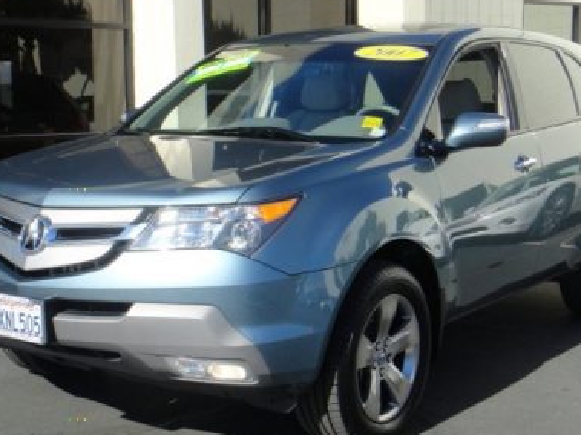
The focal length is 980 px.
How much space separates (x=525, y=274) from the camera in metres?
5.13

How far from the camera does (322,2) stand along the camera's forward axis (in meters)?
11.7

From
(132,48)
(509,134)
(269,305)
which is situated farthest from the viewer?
(132,48)

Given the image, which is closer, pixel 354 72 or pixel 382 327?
pixel 382 327

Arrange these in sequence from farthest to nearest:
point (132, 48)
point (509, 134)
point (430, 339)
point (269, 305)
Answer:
point (132, 48) → point (509, 134) → point (430, 339) → point (269, 305)

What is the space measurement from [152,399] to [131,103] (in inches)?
227

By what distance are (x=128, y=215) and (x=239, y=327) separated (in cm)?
59

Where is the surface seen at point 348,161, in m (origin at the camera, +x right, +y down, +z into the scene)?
(0.23, -0.22, 3.95)

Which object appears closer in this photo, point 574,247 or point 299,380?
point 299,380

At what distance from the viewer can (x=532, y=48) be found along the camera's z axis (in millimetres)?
5646

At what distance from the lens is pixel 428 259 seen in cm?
427

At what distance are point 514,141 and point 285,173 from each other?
178 centimetres

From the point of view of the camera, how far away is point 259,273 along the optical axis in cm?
346

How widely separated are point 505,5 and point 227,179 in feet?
33.9

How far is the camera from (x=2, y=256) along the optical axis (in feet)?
12.8

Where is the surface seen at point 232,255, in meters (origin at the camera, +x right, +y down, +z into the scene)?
(-0.21, 0.13, 3.47)

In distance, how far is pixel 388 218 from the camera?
3.95 meters

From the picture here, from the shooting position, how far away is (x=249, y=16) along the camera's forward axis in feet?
35.4

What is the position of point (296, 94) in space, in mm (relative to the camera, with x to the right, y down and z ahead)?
(29, -602, 4812)

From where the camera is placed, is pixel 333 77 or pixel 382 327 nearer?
pixel 382 327

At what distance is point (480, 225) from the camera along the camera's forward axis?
4.62 metres

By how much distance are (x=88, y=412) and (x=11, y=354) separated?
0.72 m

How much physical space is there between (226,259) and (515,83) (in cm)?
251
